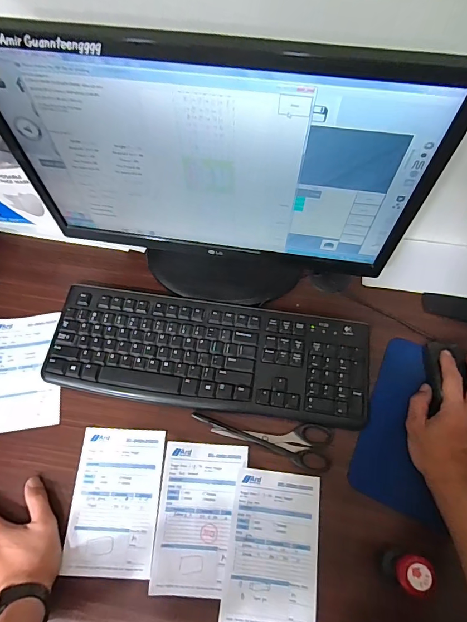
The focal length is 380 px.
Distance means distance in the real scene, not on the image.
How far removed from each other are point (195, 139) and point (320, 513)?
1.452ft

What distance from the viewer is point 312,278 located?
594 mm

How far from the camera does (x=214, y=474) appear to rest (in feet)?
1.583

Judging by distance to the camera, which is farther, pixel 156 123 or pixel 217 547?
pixel 217 547

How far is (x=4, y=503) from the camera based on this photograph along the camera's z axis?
46.5 centimetres

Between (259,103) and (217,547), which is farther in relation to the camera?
(217,547)

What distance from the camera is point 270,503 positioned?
1.533 feet

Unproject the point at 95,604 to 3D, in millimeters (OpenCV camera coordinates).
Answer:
(-155, 330, 429)

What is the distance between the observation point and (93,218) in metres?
0.494

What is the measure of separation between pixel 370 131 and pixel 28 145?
34.3 cm

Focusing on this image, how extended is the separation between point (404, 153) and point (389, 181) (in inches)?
1.33

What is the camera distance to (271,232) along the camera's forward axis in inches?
18.55

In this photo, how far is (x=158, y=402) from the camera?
509 mm

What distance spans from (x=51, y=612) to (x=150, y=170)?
0.493 m

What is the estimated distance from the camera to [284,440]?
0.495 meters

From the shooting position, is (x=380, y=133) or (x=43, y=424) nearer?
(x=380, y=133)

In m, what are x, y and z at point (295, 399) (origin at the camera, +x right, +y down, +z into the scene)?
(0.081, 0.116, 0.502)

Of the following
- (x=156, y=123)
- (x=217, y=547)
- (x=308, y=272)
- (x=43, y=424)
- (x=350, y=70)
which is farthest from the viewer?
(x=308, y=272)

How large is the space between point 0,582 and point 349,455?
0.418m

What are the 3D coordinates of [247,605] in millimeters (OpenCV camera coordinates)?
(15, 329, 426)

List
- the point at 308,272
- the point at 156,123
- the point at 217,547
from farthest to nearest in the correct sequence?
the point at 308,272 → the point at 217,547 → the point at 156,123

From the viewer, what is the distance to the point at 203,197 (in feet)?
1.436

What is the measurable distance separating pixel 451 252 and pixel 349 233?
0.266 m
